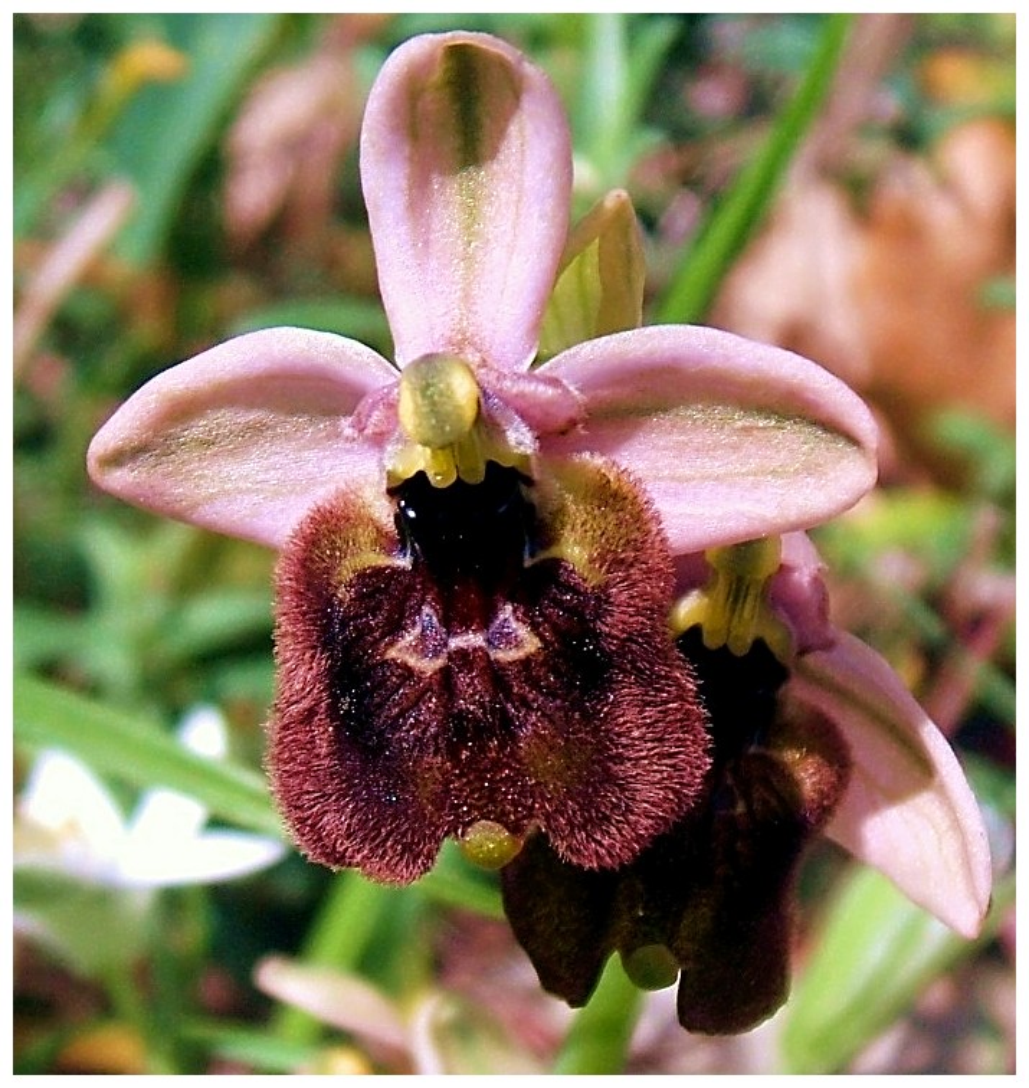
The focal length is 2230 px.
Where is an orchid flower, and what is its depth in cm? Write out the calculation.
Position in the image: (481, 500)
Opposite edges: (469, 33), (498, 862)
Size in pixels = sqrt((498 - 469)**2 + (862 - 33)**2) = 830 px
True size ~ 2.4 cm
Depth = focal length * true size / size in pixels = 2230 * 2.4 / 830 = 6.4 cm
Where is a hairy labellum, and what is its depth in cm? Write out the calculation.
Position in the image: (481, 674)
Opposite edges: (278, 704), (671, 644)
Size in pixels = sqrt((671 - 278)**2 + (704 - 644)**2) = 398 px
True size ~ 1.1 cm
Depth = focal length * true size / size in pixels = 2230 * 1.1 / 398 = 6.2 cm
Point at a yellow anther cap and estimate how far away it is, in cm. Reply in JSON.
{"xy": [438, 400], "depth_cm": 6.3}
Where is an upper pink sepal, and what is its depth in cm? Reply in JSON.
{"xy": [465, 197], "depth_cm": 6.6}
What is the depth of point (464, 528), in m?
0.07
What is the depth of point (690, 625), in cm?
6.9
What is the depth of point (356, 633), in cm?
6.5
